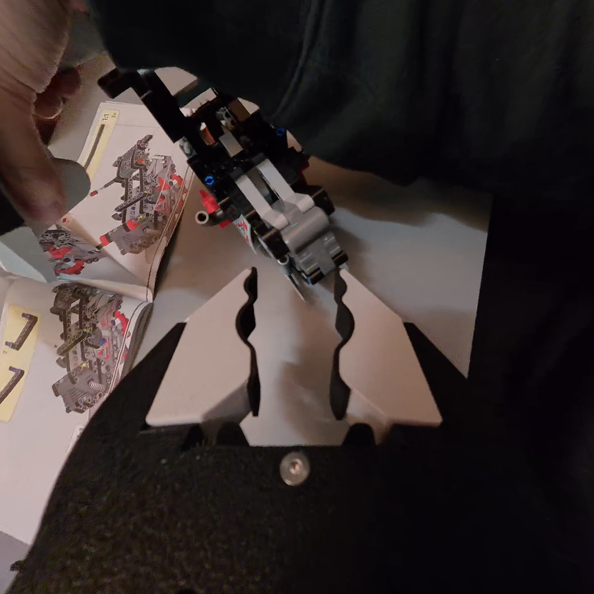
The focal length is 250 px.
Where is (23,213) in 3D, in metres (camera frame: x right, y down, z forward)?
(-0.127, -0.039, 0.116)

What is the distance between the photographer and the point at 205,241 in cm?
22.1

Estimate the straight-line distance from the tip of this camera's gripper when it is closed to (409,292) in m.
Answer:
0.097

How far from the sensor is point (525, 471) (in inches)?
6.43

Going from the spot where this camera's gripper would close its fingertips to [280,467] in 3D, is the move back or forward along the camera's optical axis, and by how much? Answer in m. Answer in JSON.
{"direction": "back", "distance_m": 0.102}

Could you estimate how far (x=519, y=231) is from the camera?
191 mm

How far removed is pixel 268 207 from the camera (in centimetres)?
13.7

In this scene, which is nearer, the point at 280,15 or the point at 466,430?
the point at 466,430

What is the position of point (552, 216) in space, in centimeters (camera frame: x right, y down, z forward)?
(18.9, -6.0, 18.4)

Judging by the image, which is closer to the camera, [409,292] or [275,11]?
[275,11]

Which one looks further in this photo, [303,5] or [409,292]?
[409,292]

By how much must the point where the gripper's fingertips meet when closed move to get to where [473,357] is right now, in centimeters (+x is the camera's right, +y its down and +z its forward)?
(12.7, 5.8, 2.7)

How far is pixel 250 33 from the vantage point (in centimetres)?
8.8

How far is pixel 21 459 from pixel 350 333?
288 millimetres

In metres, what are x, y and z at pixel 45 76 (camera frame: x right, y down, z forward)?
(-0.091, -0.079, 0.090)

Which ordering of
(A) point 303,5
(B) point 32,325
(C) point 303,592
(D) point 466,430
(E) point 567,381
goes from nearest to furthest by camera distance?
(C) point 303,592
(D) point 466,430
(A) point 303,5
(E) point 567,381
(B) point 32,325

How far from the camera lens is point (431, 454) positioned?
0.183ft

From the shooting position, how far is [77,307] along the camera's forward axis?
214mm

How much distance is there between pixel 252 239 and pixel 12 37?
0.374ft

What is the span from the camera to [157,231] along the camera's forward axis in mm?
220

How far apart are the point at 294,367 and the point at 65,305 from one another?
20.5cm

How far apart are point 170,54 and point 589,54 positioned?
5.83 inches

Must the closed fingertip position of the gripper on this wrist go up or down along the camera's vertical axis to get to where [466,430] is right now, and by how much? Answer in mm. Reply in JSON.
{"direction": "down", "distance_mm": 47}

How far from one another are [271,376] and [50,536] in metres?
0.152

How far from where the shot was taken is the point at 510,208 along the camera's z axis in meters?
0.196

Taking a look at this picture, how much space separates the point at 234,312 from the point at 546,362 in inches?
8.40

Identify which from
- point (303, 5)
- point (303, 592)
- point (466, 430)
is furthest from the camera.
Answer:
point (303, 5)
